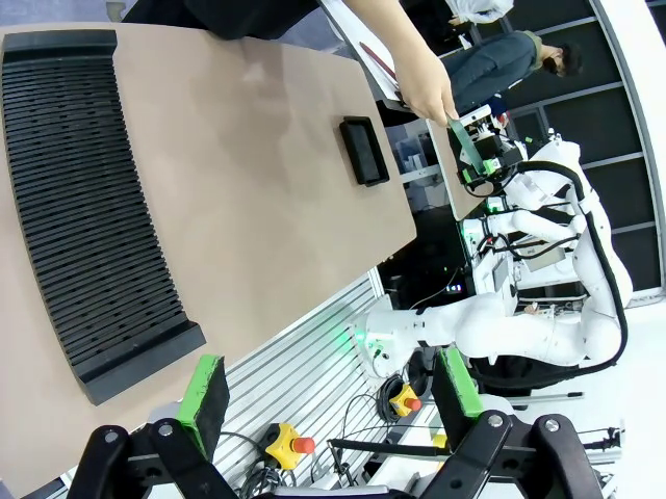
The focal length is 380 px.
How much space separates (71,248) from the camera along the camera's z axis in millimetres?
375

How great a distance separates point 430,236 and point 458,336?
1.322 metres

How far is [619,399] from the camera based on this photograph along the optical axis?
2.851 m

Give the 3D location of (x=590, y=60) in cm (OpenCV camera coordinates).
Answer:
(304.5, -229.6, 328.3)

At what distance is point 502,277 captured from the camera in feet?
8.194

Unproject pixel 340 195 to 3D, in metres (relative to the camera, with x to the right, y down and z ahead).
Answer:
(0.019, -0.139, 0.879)

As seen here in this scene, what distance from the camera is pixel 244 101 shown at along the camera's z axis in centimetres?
67.5

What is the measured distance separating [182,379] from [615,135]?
4.927 m

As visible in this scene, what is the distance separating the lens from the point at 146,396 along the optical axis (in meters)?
0.435

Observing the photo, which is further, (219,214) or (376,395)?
(376,395)

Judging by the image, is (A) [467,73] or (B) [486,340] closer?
(B) [486,340]

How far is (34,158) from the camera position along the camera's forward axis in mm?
343

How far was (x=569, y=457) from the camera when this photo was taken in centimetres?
8.3

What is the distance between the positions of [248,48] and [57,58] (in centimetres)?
42.9

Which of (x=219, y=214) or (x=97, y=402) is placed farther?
(x=219, y=214)

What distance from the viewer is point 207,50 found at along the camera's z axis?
24.17 inches

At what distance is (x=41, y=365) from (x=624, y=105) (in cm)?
512.7

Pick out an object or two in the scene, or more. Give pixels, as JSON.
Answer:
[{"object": "PCB", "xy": [466, 145]}]
